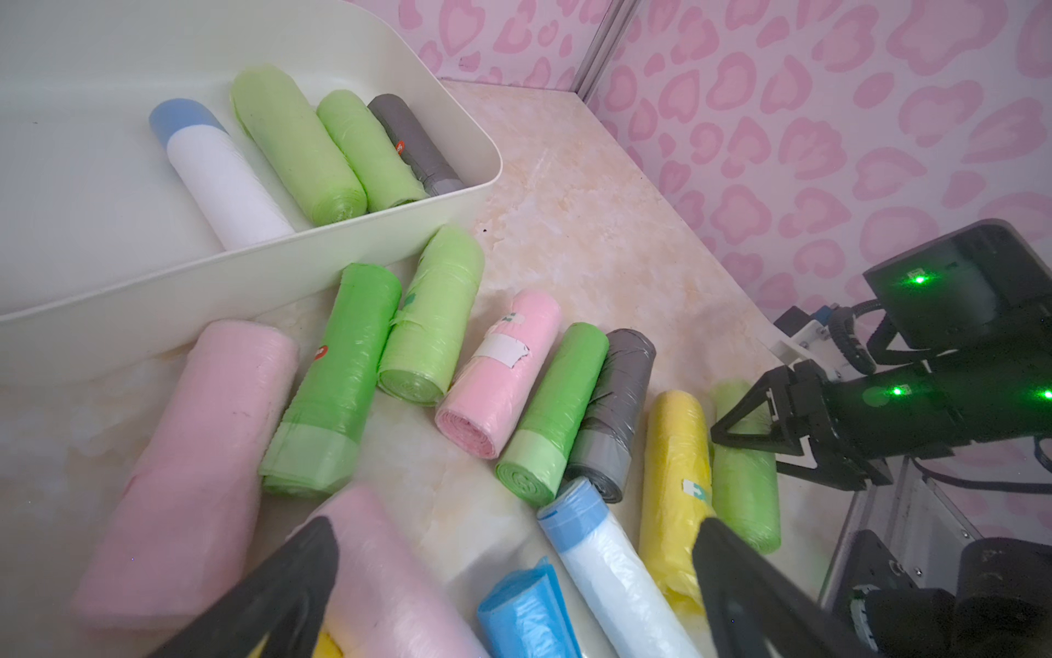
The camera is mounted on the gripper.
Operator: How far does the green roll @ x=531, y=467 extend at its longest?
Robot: Approximately 145 mm.
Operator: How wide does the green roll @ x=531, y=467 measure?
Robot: Approximately 39 mm.
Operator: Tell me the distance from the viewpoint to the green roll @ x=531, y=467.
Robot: Approximately 240 mm.
